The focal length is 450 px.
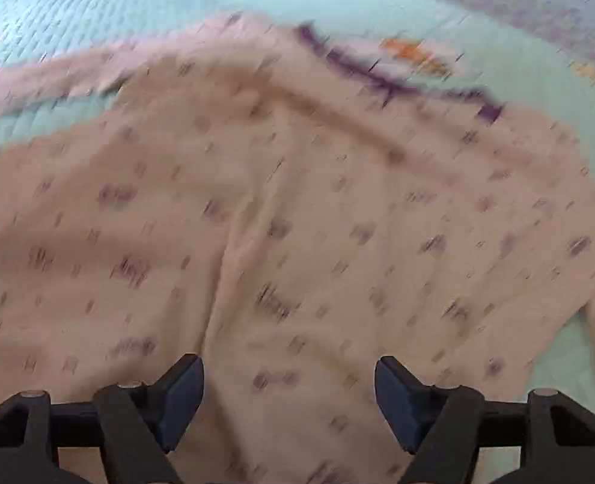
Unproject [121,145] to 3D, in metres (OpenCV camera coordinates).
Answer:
(-0.107, -0.059, 0.254)

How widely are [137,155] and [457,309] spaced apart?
0.645 ft

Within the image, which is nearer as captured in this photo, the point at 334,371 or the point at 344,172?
the point at 334,371

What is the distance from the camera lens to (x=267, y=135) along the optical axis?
28.6cm

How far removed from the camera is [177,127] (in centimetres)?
28.0

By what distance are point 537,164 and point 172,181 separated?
0.795ft

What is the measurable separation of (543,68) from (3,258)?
683mm

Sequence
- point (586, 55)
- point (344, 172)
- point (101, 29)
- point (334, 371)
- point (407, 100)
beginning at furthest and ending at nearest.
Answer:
point (586, 55) → point (101, 29) → point (407, 100) → point (344, 172) → point (334, 371)

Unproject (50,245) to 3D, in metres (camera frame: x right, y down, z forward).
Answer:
(-0.122, 0.001, 0.198)

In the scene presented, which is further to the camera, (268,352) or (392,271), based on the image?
(392,271)

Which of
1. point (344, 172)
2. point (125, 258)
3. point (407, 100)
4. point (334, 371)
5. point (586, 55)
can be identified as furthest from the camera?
point (586, 55)

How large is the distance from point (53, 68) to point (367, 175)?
291mm

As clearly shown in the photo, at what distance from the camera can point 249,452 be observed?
14.3 cm

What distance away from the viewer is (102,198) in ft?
0.73

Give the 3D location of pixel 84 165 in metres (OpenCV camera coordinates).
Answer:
(-0.123, -0.045, 0.237)

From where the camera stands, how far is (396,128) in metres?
0.30

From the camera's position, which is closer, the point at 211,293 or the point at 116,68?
the point at 211,293

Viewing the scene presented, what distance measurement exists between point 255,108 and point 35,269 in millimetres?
189

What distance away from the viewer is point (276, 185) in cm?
25.1

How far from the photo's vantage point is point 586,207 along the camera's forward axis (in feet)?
0.81

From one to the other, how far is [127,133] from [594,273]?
11.75 inches

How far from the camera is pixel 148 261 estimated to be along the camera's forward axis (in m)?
0.20

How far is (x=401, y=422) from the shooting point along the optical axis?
0.10 m
